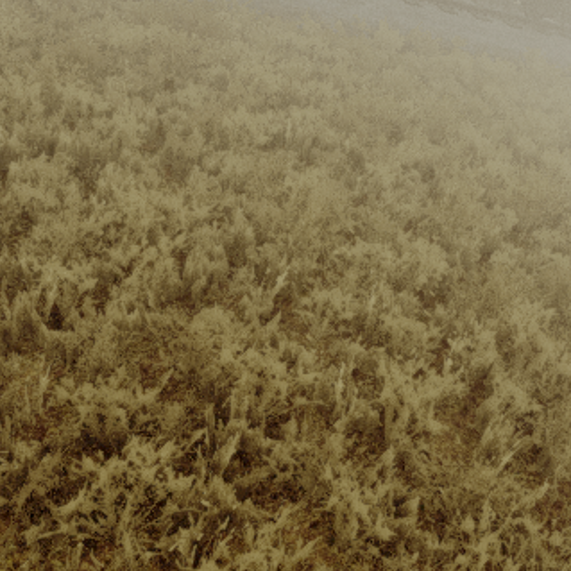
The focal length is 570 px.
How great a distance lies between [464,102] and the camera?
9.56m

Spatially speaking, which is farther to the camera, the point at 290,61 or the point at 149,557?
the point at 290,61

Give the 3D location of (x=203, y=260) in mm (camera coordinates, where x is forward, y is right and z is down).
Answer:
(4953, -648, -244)

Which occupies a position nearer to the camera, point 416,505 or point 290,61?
point 416,505

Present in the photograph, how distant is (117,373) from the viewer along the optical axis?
4.04m

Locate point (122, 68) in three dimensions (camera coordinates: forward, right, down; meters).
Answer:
(7.51, -2.08, -2.85)

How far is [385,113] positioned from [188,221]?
4035mm

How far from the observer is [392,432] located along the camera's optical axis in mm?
4151

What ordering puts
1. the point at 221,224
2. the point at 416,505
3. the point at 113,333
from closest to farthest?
the point at 416,505
the point at 113,333
the point at 221,224

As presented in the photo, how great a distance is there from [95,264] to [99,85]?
3502mm

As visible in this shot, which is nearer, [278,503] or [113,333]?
[278,503]

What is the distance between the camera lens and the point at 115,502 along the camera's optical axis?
11.9ft

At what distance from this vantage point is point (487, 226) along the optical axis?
5.78 m

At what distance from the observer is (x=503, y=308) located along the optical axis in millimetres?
5211

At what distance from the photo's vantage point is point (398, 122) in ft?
26.7

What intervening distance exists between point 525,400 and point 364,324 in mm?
1478

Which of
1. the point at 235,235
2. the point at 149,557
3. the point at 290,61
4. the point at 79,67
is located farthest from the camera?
the point at 290,61

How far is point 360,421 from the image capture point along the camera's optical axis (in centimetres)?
433

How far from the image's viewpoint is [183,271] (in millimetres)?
5256

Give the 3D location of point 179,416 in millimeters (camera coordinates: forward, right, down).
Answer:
(3859, -610, 764)

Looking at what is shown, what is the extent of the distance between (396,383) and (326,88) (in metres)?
5.27

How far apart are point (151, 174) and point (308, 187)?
4.95ft

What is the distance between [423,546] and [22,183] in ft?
13.4
